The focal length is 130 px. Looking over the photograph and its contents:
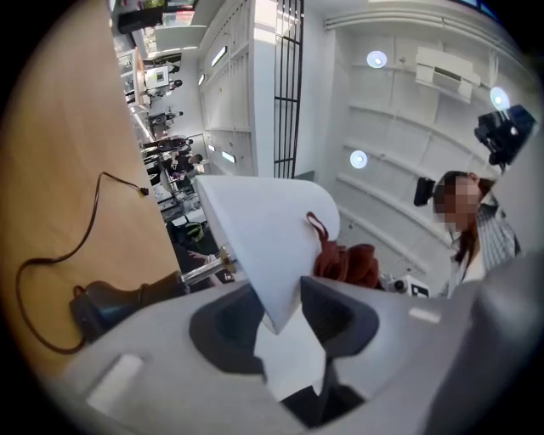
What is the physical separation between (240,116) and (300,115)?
1487 millimetres

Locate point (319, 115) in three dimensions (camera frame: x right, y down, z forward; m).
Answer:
(1.226, -2.933, 3.015)

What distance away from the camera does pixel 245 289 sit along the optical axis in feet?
0.295

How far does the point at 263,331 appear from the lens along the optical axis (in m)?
1.524

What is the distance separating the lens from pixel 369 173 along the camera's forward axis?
383.6 cm

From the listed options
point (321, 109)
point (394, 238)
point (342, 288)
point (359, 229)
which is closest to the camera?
point (342, 288)

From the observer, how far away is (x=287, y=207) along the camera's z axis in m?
0.123

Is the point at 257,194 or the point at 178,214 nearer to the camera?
the point at 257,194

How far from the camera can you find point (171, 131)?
151.12 inches

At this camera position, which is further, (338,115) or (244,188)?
(338,115)

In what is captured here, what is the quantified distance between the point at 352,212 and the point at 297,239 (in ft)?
18.245

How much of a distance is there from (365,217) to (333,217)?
5.374m

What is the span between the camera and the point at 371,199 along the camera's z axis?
3.977m

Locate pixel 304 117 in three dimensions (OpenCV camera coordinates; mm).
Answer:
(739, -2603, 2824)

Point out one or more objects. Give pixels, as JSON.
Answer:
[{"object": "stem", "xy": [204, 268]}]

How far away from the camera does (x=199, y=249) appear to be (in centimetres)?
140.2

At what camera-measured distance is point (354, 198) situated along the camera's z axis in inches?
177.99

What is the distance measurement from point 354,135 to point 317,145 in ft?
5.247
